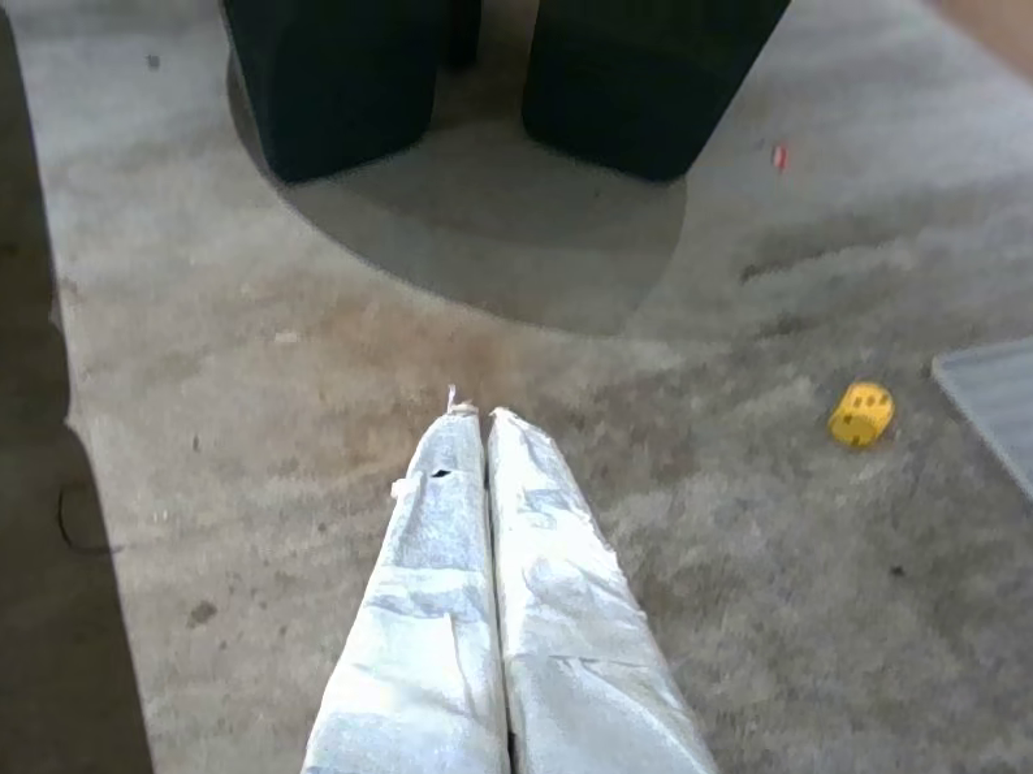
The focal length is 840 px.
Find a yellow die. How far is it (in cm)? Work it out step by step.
Location: (860, 418)
Edge pixels: (845, 443), (880, 386)
Span in pixels = √((880 - 845)² + (443 - 386)²) = 67 px
Real span ≈ 6.7 cm
Depth = focal length · real span / span in pixels = 840 · 6.7 / 67 = 84.0 cm
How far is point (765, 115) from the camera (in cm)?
123.6
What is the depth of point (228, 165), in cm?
110.9
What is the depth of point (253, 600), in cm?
77.2
